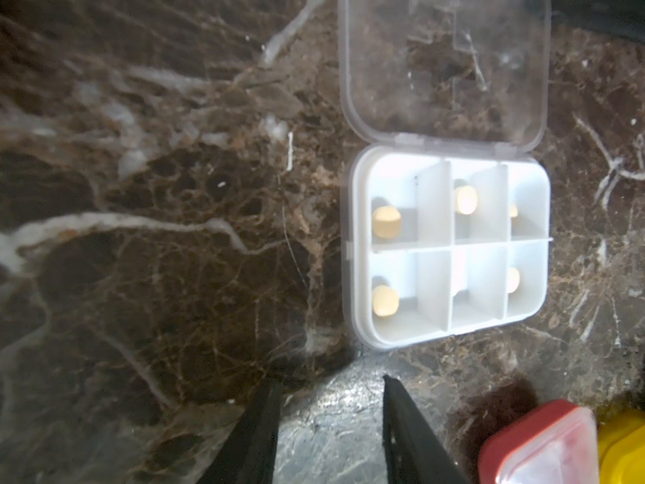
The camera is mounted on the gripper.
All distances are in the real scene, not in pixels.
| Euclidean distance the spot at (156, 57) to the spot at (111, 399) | 0.096 m. |
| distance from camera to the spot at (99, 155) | 0.078 m. |
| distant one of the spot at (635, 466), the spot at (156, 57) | The spot at (635, 466). |
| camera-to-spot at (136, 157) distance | 0.081 m. |
